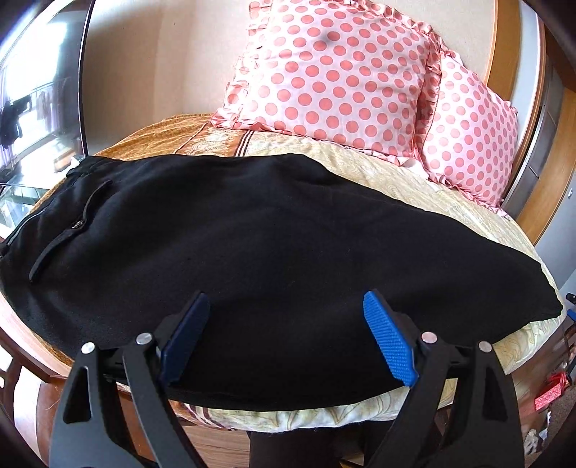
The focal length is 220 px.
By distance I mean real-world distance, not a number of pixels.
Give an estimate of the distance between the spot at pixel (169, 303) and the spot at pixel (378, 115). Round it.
roughly 51 cm
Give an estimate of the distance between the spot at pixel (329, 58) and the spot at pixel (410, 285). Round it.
roughly 47 cm
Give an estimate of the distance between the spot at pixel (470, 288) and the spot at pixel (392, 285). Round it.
roughly 10 cm
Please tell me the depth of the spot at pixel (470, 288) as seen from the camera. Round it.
roughly 16 cm
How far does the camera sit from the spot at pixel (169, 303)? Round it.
roughly 11 cm
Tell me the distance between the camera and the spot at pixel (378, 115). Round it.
roughly 41 cm
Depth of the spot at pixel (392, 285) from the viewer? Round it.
roughly 16 cm
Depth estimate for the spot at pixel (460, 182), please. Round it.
roughly 47 cm
